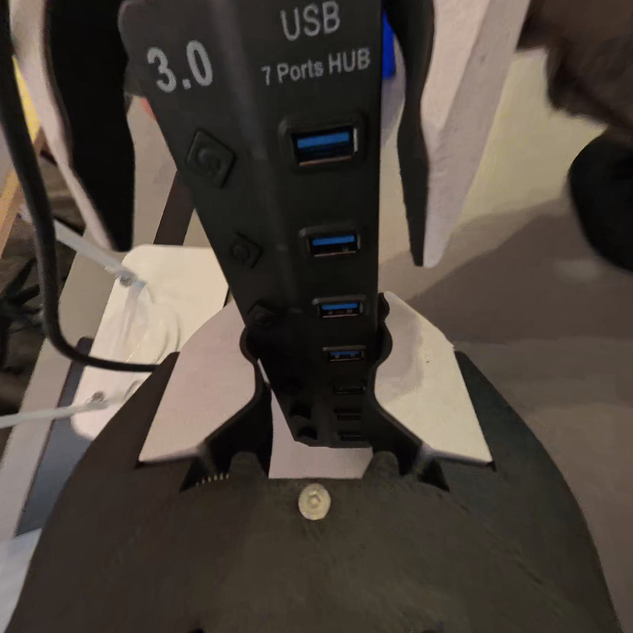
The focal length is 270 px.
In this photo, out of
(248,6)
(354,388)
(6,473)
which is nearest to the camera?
(248,6)

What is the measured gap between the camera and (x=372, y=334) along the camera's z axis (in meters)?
0.089

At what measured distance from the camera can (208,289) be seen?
0.287 metres

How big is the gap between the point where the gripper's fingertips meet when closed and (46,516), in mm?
396

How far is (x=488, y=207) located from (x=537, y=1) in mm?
131

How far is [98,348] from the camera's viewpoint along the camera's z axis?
313mm

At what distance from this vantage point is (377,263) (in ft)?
0.234

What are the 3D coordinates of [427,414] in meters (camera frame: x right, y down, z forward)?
(0.029, 0.025, 0.069)

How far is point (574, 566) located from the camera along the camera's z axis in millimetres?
44

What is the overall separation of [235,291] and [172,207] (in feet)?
1.085

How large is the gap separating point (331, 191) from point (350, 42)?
23 mm

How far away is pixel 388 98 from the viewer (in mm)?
282

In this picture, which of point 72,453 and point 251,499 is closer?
point 251,499

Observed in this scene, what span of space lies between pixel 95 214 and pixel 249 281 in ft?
0.127

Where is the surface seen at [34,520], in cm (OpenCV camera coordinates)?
(-30.8, 22.3, 29.0)

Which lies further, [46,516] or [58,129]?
[46,516]

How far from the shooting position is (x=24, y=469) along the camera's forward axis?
1.018ft

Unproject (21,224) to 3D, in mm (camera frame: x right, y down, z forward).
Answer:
(-1996, -626, 1798)

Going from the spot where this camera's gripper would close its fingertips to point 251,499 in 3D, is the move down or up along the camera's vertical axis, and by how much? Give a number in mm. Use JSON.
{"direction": "down", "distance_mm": 45}

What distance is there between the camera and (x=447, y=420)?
0.221 feet

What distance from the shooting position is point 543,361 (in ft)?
0.625

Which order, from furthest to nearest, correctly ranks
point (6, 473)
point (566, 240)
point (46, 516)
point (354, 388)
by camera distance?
point (6, 473) → point (46, 516) → point (566, 240) → point (354, 388)

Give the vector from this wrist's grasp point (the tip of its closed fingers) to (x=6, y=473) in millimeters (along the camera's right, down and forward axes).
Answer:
(-372, 199, 175)

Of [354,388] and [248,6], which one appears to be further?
[354,388]

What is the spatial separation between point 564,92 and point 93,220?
222 millimetres

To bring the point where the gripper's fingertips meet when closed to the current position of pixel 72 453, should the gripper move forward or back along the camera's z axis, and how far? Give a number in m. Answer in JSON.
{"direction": "forward", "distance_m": 0.153}

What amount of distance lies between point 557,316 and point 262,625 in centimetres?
24.6
